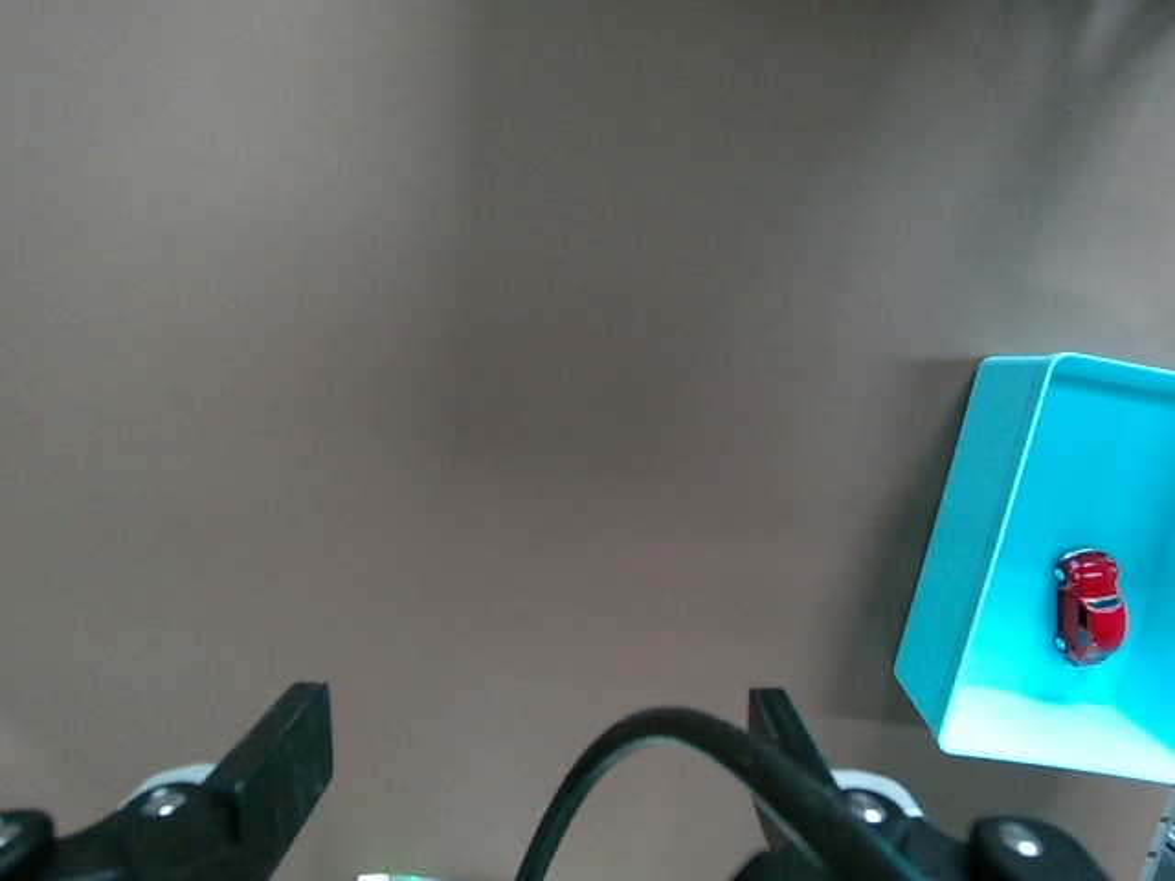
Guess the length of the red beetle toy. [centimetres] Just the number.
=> 9.7
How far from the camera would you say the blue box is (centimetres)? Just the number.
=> 51.7
